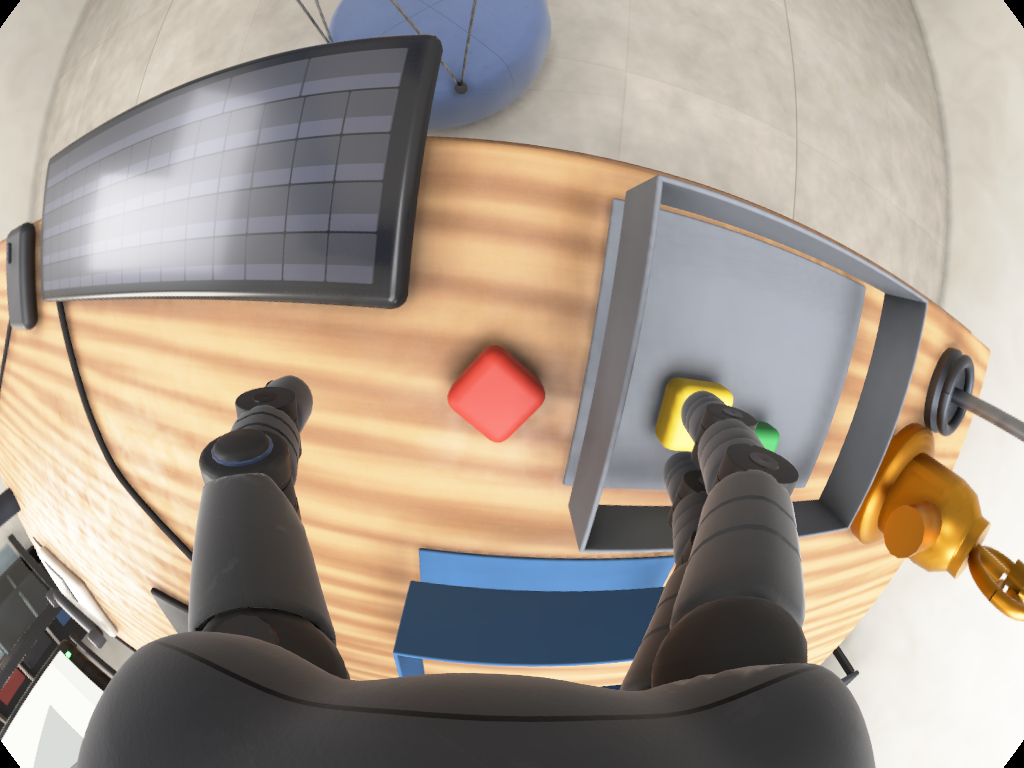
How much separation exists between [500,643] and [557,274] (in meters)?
0.229

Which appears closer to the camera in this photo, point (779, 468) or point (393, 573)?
point (779, 468)

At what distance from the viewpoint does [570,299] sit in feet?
0.709

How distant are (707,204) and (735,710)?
185 mm

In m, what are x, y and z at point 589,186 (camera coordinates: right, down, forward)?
(0.045, -0.115, 0.195)

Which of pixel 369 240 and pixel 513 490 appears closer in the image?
pixel 369 240

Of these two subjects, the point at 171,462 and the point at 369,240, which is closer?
the point at 369,240

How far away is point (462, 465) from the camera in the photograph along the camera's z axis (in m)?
0.250

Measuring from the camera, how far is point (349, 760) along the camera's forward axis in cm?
1.6

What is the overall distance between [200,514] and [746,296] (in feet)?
0.936

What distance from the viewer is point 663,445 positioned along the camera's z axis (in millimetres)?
223

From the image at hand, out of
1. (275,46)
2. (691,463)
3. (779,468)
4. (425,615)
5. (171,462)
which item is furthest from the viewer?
(275,46)

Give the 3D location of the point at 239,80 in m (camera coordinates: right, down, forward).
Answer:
(-0.176, -0.196, 0.139)

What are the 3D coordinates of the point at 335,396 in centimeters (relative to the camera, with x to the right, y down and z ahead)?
(-11.8, 0.8, 23.3)

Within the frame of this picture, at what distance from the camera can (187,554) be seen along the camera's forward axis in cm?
28.1

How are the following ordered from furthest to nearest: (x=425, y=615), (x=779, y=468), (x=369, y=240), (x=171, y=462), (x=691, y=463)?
(x=171, y=462), (x=425, y=615), (x=369, y=240), (x=691, y=463), (x=779, y=468)

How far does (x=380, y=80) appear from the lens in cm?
15.1

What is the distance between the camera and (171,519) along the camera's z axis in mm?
275

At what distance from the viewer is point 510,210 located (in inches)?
7.83

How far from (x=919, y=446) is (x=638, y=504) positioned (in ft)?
1.192

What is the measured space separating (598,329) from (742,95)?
1.168m

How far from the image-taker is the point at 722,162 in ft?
2.674

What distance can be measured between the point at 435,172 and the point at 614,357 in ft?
0.474
